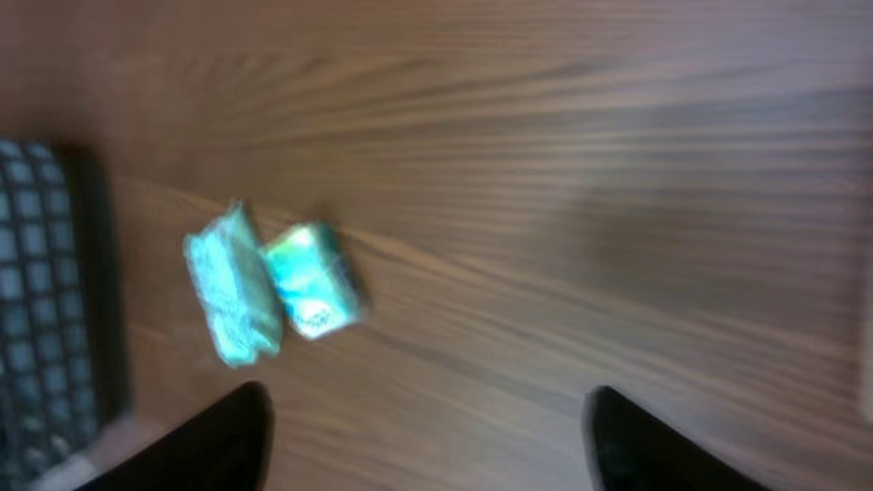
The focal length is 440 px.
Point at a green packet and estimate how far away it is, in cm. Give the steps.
Pixel: (307, 266)
Edges: (290, 228), (334, 331)
Size in the image = sqrt((334 - 290)^2 + (331 - 228)^2) = 112 px
Actual size ≈ 8.2 cm
Distance = focal length * actual size / size in the image = 440 * 8.2 / 112 = 32.2 cm
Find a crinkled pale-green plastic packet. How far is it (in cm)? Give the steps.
Pixel: (223, 257)
Edges: (212, 223), (258, 356)
Size in the image = sqrt((258 - 212)^2 + (356 - 223)^2) = 141 px
Actual size ≈ 11.8 cm
Distance = focal length * actual size / size in the image = 440 * 11.8 / 141 = 36.8 cm
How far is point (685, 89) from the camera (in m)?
0.213
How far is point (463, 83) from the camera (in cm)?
26.6
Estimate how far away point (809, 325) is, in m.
0.206
